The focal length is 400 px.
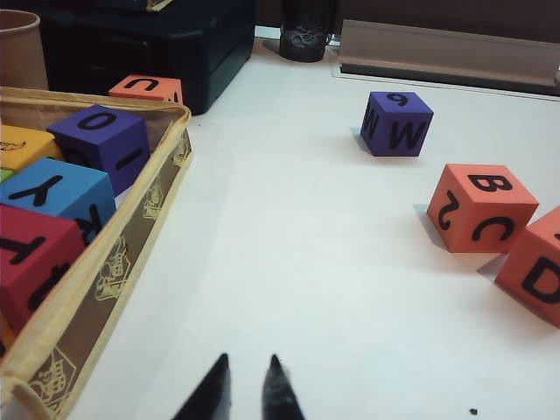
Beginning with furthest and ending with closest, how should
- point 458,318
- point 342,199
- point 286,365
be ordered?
1. point 342,199
2. point 458,318
3. point 286,365

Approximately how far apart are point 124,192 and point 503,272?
29.6cm

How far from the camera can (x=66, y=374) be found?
0.187 m

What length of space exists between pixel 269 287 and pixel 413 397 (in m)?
0.106

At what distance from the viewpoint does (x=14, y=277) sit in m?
0.187

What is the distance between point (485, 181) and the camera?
29.9 centimetres

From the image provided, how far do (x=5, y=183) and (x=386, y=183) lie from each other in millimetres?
297

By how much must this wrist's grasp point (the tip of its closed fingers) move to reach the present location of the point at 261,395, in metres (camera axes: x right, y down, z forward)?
(-0.004, 0.058, 0.112)

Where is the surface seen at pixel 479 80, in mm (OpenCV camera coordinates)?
(303, -205, 629)

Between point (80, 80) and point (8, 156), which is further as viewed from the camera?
point (80, 80)

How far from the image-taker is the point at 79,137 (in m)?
0.291

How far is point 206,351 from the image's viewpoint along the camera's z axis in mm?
224

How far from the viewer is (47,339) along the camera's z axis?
169mm

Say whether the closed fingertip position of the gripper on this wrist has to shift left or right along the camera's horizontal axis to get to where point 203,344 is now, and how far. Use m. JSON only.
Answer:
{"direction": "left", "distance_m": 0.039}

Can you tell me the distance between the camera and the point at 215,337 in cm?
23.1

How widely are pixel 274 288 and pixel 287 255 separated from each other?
0.104 ft

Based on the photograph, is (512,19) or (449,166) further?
(512,19)

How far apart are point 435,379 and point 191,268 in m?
0.165

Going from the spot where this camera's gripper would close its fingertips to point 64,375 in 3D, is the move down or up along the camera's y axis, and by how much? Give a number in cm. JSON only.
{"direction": "down", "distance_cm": 3.9}

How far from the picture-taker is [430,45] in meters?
0.648

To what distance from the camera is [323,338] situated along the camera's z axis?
237mm

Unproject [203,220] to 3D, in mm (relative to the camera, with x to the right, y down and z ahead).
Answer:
(-66, 7, 311)

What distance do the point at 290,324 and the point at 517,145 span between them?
373 millimetres

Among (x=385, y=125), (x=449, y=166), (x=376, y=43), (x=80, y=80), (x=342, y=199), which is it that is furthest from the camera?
(x=376, y=43)

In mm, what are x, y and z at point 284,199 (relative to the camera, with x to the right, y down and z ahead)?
(-2, -10, 342)

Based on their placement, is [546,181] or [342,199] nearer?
[342,199]

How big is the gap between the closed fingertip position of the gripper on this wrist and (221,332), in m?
0.146
